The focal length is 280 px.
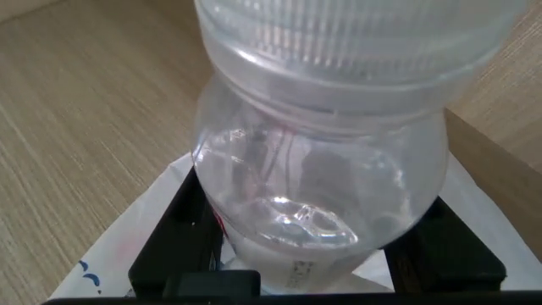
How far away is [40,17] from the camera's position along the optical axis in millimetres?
297

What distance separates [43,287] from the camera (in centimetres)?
18.4

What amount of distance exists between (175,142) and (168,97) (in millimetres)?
51

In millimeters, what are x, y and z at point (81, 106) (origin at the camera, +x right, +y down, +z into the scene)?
(-174, -41, 252)

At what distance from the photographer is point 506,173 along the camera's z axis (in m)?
0.267

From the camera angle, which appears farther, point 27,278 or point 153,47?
point 153,47

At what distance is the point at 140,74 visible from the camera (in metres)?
0.275

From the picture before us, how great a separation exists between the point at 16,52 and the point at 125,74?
112 millimetres

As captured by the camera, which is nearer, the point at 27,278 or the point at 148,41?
the point at 27,278

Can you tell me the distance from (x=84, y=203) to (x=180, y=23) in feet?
0.710

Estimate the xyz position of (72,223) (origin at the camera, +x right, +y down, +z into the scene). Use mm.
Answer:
(-148, 54, 205)

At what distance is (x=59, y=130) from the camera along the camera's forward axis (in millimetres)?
238

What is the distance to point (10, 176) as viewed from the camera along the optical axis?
0.216 m

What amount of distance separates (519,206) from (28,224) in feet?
1.359

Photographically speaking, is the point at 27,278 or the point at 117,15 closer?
the point at 27,278

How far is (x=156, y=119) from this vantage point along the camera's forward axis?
25.2 centimetres

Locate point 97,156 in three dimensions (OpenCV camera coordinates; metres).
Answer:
(-0.145, 0.004, 0.231)

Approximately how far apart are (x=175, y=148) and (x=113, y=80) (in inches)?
3.98

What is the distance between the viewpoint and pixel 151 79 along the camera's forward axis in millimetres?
273

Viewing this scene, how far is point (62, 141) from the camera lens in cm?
23.4

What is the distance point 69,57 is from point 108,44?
0.130 ft
